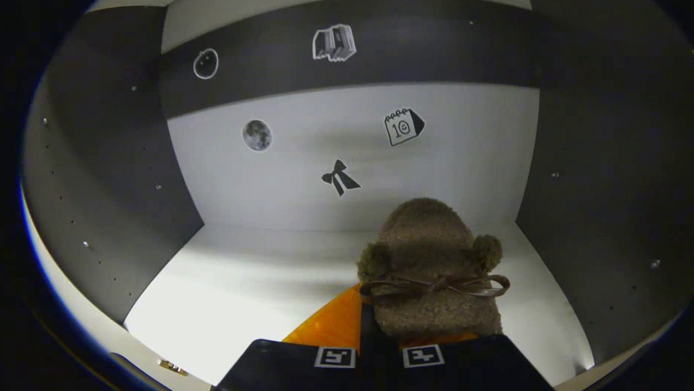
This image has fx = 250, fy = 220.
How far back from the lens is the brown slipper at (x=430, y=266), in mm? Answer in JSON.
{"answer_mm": 114}
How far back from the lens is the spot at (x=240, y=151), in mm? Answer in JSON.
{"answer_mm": 282}
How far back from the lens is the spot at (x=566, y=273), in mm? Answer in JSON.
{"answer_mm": 150}
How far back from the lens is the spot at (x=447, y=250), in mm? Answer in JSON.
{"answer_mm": 123}
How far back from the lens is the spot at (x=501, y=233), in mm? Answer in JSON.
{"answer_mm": 266}
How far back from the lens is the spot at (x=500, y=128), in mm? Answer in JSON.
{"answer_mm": 220}
